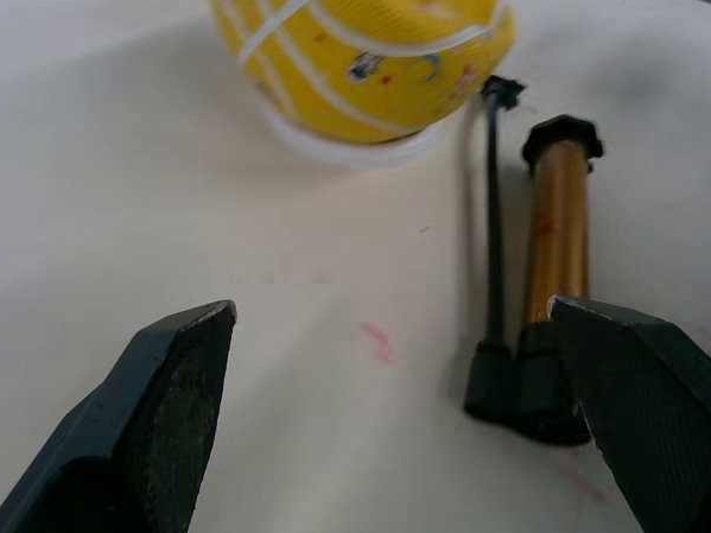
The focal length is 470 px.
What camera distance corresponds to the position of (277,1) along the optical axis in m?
0.200

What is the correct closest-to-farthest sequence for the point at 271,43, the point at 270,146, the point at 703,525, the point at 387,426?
the point at 703,525
the point at 387,426
the point at 271,43
the point at 270,146

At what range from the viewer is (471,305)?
0.698ft

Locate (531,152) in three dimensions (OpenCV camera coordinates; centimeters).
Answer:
(10.7, -7.0, 28.5)

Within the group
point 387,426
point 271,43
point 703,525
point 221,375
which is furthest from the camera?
point 271,43

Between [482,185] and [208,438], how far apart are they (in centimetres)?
22.6

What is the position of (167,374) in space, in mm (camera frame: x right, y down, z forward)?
(-27, 15, 66)

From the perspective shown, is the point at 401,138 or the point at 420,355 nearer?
the point at 420,355

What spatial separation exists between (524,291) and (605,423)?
141 mm

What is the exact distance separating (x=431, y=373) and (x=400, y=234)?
0.078m

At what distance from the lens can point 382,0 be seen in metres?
0.190

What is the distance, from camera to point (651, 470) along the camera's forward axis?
69mm

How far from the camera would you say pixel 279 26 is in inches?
8.16

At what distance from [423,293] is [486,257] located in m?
0.043

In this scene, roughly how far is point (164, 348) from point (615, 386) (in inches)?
2.87

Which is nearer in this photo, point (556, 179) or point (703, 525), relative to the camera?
point (703, 525)

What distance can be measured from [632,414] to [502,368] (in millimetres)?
116

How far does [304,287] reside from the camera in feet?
0.679

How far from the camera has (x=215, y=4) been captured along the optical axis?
234 millimetres

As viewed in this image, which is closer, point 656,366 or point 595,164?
point 656,366

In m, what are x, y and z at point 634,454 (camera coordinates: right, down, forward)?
(0.044, 0.030, 0.073)

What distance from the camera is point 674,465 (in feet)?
0.212

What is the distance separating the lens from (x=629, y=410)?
74mm
